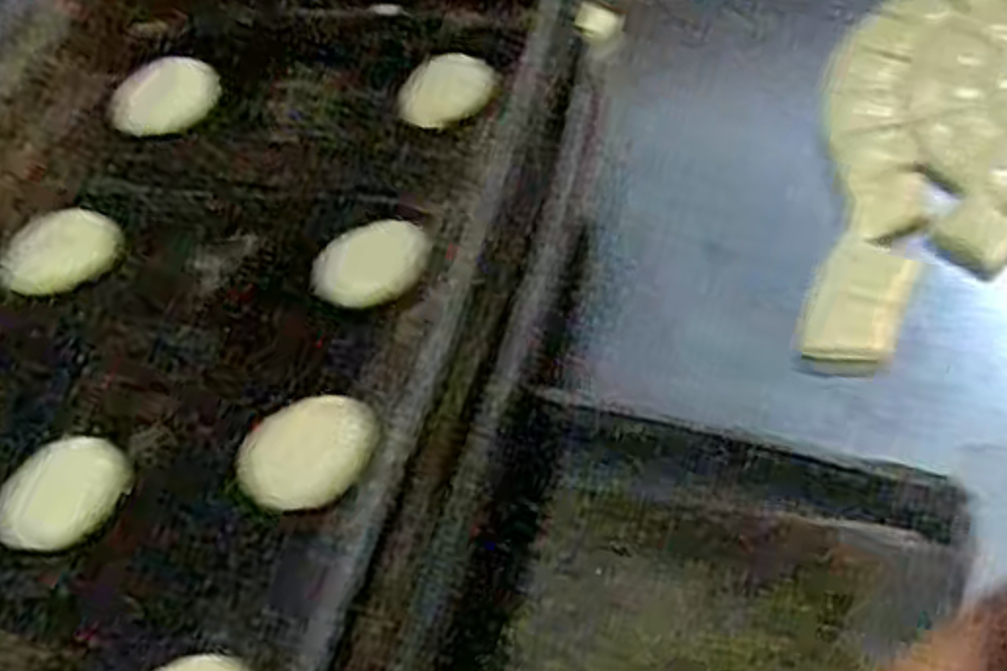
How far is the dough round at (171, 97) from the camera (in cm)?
78.0
